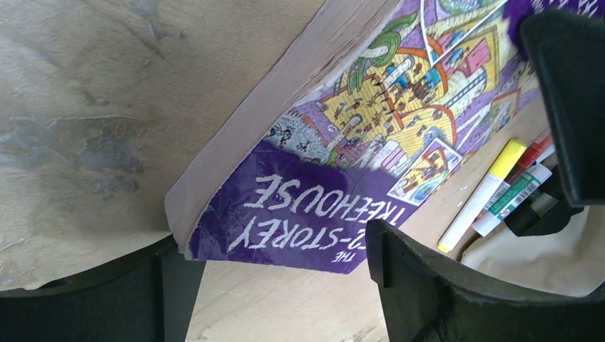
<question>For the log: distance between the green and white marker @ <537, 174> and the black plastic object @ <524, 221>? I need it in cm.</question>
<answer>4.5</answer>
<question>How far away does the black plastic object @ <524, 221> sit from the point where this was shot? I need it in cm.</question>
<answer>28.1</answer>
